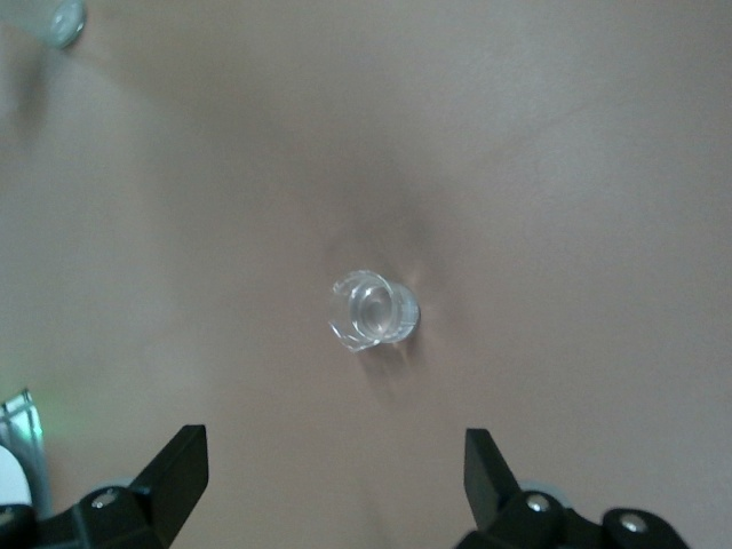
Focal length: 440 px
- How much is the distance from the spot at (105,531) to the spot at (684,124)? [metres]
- about 0.342 metres
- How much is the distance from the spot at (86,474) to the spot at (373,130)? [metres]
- about 0.434 metres
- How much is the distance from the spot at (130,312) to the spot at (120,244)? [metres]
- about 0.075 metres
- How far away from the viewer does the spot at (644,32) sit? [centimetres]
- about 28.6 centimetres
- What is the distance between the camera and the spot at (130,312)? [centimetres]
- about 44.0 centimetres
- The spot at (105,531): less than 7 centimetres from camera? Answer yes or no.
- no
